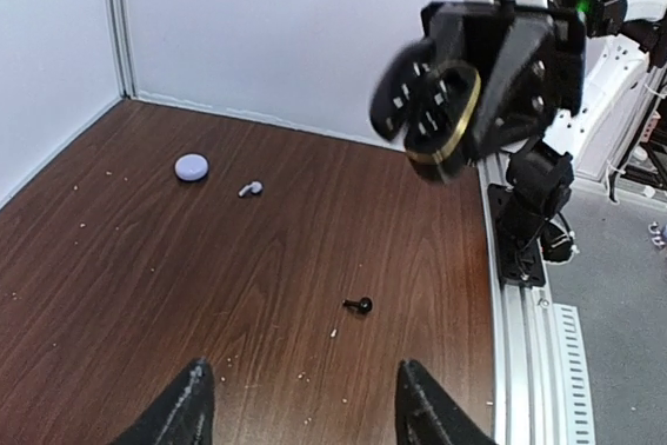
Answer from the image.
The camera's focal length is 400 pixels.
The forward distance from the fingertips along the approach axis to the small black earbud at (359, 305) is 25.8cm.
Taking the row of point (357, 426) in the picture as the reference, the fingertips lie above it.
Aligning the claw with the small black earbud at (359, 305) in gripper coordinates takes 6.1cm right and 21.6cm down.
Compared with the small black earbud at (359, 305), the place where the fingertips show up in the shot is lower.
